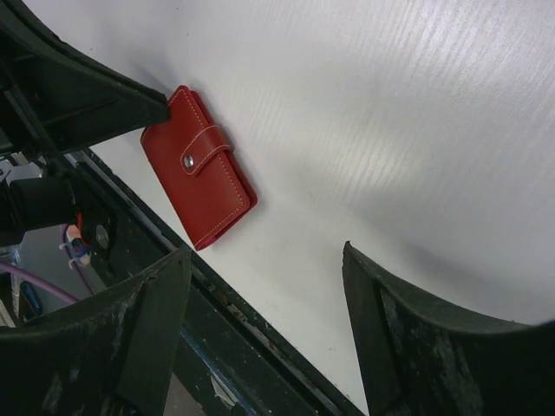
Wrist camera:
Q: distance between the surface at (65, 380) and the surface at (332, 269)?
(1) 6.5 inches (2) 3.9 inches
(1)

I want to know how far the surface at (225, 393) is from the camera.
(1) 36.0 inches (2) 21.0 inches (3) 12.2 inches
(3)

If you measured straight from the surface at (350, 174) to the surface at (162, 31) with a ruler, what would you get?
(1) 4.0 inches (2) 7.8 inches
(2)

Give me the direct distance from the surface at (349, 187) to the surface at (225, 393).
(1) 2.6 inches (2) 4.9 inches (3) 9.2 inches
(3)

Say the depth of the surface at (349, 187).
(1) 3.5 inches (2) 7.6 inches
(2)

